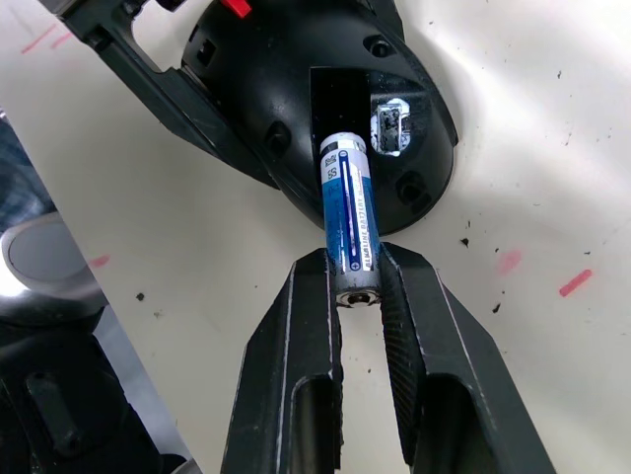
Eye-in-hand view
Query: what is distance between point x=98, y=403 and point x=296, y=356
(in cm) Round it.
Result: about 26 centimetres
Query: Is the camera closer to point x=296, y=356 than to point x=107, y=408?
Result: yes
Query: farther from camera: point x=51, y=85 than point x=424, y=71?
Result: yes
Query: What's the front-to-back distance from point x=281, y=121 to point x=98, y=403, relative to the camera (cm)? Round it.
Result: about 13 centimetres
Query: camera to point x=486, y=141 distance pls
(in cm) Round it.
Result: about 13 centimetres
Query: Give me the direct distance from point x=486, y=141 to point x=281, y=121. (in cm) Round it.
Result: about 7 centimetres
